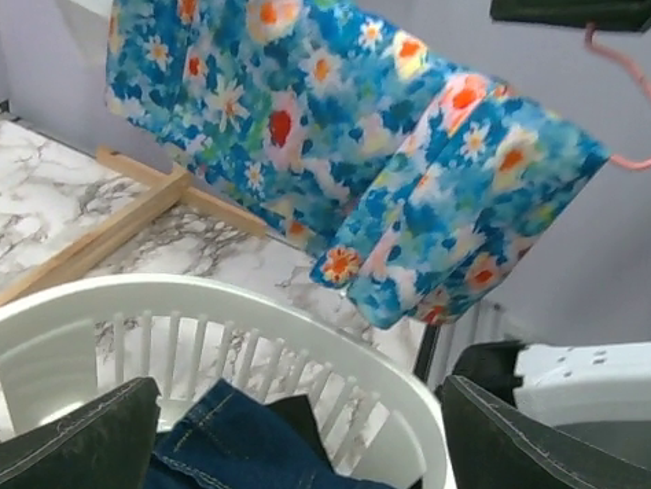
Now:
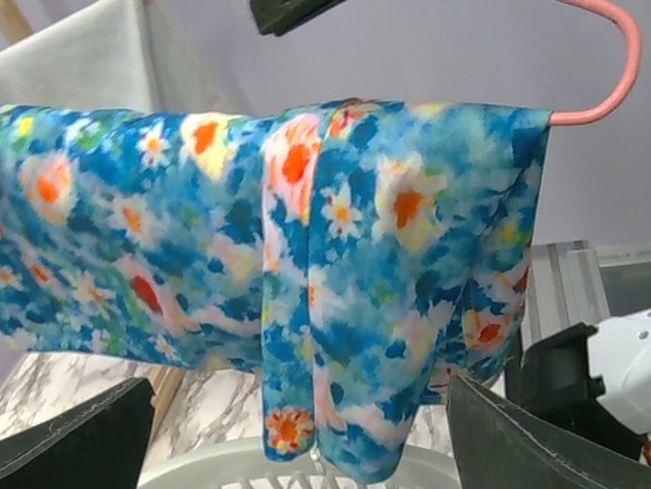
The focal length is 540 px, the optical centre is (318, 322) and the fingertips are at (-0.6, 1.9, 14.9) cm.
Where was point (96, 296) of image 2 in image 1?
[229, 108]
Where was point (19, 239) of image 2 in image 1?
[205, 33]
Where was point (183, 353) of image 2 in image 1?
[268, 185]
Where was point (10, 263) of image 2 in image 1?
[172, 45]
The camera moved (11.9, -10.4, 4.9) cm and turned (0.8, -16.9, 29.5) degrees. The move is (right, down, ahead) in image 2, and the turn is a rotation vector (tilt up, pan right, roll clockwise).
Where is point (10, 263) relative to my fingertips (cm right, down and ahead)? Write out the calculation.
Match in image 1: (172, 45)
Lens distortion: small
Without the rotation = (172, 45) rotated by (-0.8, 16.9, -29.5) degrees = (222, 134)
Disparity in x = 222 - 10 = 212 px
Pixels from centre = 222 - 318 = -96 px
Depth = (focal length * move right - pixels from centre * move ahead) / disparity = (540 * 11.9 - (-96) * 4.9) / 212 = (6426 - (-470.4)) / 212 = 6896.4 / 212 = 32.5 cm
Right of the camera: about -18.8 cm
Down from the camera: about -3.6 cm
Offset = (right, down, depth) - fingertips = (-18.8, -3.6, 32.5) - (-0.6, 1.9, 14.9) = (-18.2, -5.5, 17.6) cm
Between the fingers? no
